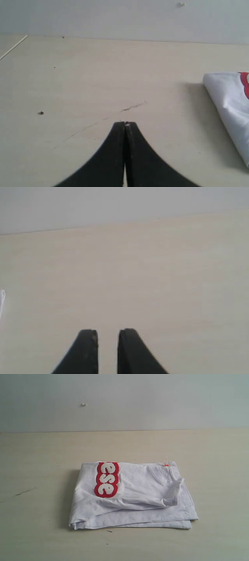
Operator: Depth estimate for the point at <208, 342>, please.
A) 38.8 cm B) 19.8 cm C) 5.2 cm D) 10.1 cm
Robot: A
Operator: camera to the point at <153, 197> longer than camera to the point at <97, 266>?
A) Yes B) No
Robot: A
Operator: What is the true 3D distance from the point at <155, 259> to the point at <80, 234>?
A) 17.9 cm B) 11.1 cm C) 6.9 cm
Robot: A
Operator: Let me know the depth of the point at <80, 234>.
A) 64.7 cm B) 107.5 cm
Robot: A
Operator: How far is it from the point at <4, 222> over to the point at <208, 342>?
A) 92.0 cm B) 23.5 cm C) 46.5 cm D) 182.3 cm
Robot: C
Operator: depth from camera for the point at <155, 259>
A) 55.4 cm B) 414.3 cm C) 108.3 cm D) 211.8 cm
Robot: A
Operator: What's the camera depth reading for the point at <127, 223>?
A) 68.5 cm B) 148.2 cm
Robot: A
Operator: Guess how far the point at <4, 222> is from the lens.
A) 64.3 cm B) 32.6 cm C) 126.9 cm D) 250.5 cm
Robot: A
